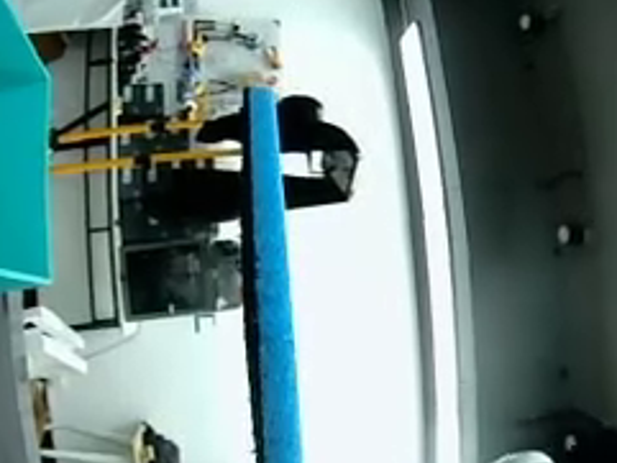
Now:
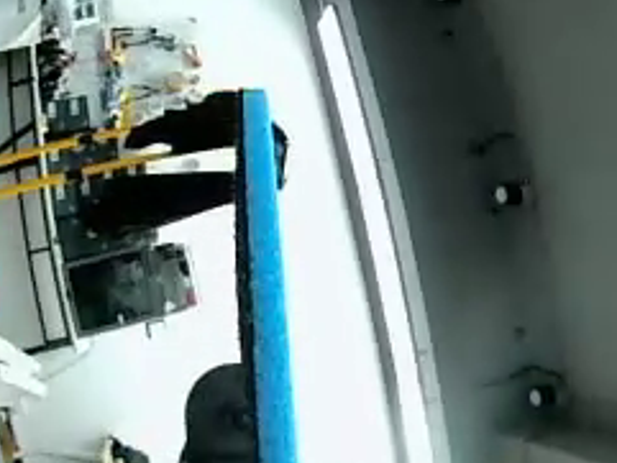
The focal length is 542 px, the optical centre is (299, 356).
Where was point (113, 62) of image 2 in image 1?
[193, 54]
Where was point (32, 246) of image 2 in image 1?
[92, 225]
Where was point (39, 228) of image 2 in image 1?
[102, 208]
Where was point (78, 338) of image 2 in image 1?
[126, 322]
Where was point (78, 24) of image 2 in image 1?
[161, 12]
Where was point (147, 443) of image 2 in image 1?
[180, 435]
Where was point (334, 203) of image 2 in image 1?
[396, 222]
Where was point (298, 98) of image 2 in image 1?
[373, 112]
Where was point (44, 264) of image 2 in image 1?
[102, 244]
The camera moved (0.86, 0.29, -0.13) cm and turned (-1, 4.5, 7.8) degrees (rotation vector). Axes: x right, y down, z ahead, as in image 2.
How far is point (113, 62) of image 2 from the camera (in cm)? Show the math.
Same point in image 1: (193, 54)
Lens distortion: too large to triangulate
Depth by eye ~ 283.3 cm
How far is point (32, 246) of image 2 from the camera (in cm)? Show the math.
Same point in image 1: (92, 225)
Lens distortion: too large to triangulate
Depth by eye ~ 281.5 cm
